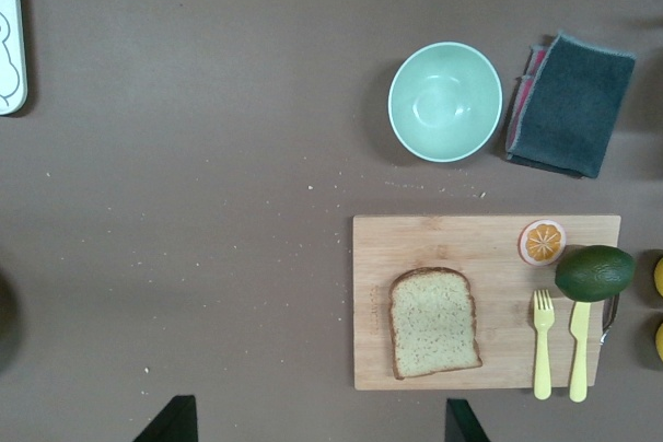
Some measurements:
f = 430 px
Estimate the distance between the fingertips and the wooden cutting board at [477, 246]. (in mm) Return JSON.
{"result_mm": 402}
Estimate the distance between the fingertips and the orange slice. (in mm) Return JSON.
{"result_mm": 437}
